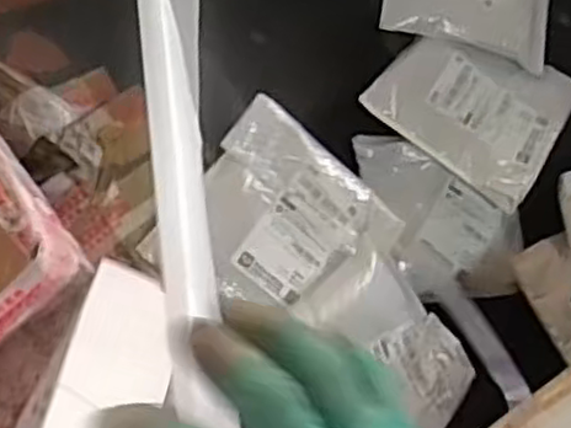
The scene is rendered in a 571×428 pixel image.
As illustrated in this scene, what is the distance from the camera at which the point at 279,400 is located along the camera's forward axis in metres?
0.30

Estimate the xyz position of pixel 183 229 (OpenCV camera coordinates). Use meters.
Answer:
(-0.053, 0.008, 0.437)

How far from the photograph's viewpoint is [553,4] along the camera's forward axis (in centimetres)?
95.8

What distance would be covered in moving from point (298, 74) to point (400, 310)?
0.860 ft

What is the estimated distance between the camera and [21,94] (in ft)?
2.33

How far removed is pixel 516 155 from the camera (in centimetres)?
87.1

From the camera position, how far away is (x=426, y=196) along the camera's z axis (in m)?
0.86

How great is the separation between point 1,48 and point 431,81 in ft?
1.38

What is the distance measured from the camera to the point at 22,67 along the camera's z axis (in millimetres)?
728

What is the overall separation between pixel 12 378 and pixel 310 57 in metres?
0.45

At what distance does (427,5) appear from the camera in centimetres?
88.8

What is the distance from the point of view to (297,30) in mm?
873

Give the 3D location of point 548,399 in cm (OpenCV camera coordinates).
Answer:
(18.8, 13.2, 58.6)

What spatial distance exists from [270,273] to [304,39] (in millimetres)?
265

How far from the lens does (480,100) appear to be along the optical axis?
884 mm

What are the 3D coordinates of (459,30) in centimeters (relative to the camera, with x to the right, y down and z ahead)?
(18.3, -19.3, 88.1)

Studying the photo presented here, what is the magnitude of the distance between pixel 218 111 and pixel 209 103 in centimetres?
1.0
